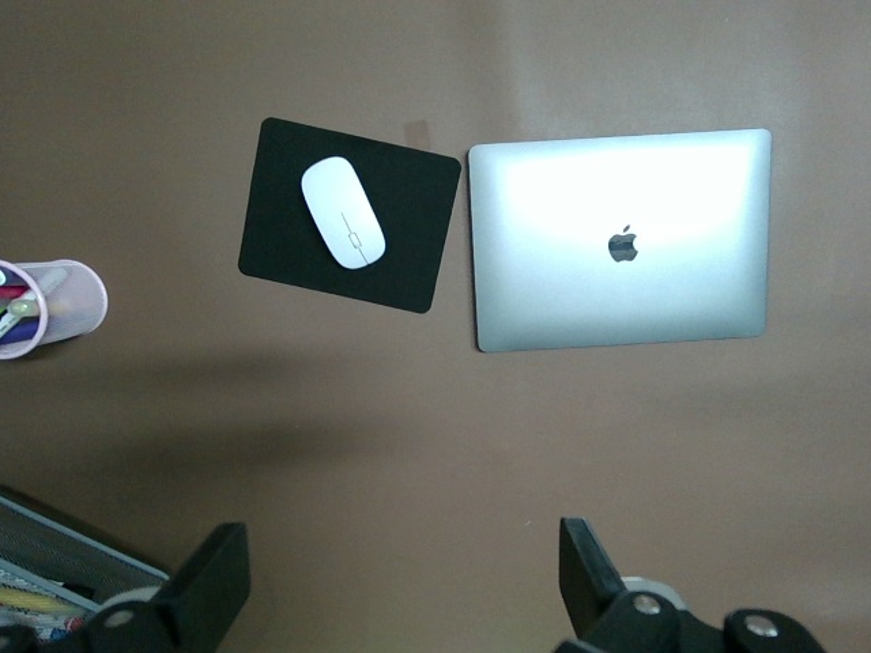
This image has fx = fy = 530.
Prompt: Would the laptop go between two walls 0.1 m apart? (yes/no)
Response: no

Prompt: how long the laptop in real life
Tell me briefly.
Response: In real life, the laptop is about 0.304 m long.

